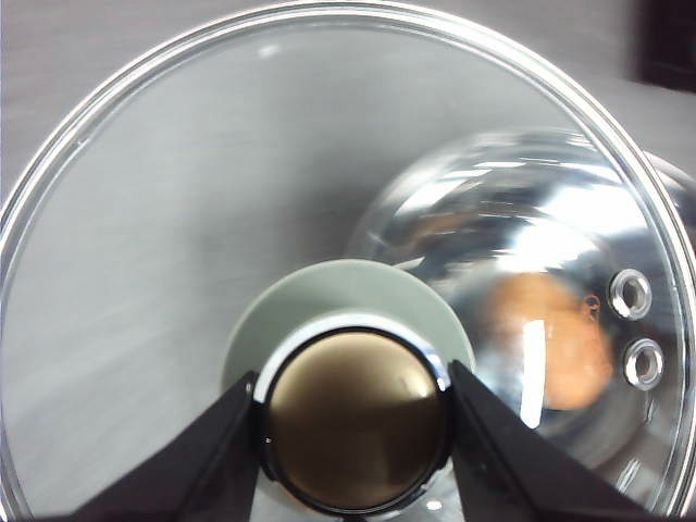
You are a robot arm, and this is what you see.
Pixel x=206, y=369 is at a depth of 40.9 centimetres.
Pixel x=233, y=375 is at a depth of 11.0 centimetres.
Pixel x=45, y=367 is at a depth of 41.0 centimetres.
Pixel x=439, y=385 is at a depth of 9.1 centimetres.
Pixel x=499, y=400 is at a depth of 8.6 centimetres.
